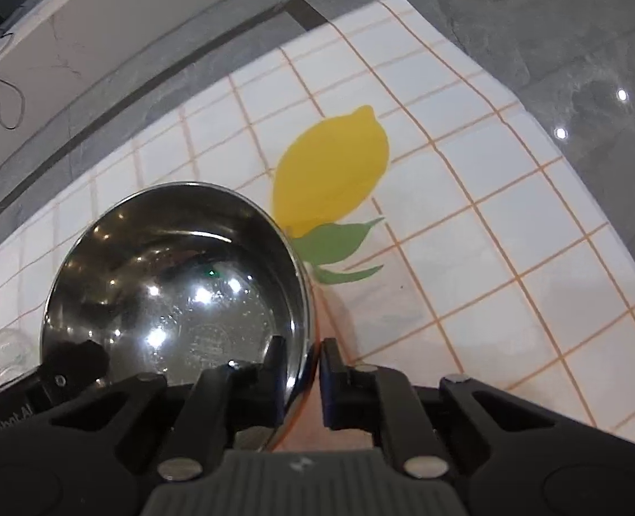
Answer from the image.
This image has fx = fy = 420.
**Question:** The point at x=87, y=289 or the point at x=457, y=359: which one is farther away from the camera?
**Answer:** The point at x=457, y=359.

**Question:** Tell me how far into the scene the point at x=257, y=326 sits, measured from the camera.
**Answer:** Maybe 0.170 m.

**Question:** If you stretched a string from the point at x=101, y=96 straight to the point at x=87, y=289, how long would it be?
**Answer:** It's about 1.216 m.

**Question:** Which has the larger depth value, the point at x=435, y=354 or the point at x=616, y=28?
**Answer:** The point at x=616, y=28.

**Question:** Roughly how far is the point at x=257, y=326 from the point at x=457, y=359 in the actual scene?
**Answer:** That's roughly 0.102 m.

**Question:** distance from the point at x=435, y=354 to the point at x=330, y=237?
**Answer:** Looks like 0.089 m.

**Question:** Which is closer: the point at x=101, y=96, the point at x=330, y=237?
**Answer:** The point at x=330, y=237 is closer.

